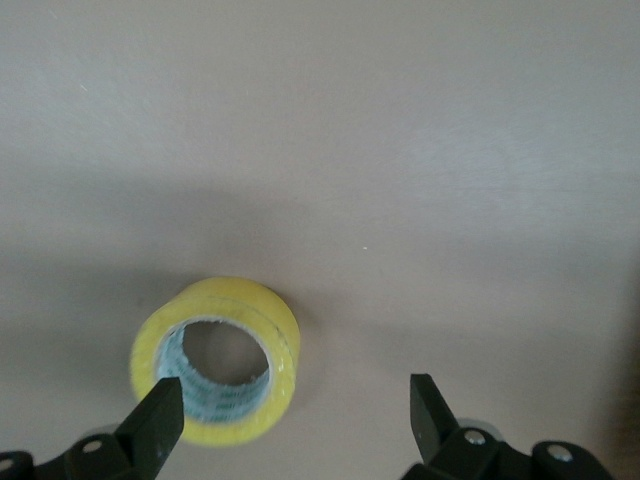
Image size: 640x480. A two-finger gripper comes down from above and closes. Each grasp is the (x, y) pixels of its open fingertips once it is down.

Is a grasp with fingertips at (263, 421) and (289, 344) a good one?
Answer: No

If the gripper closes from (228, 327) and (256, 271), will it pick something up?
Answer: Yes

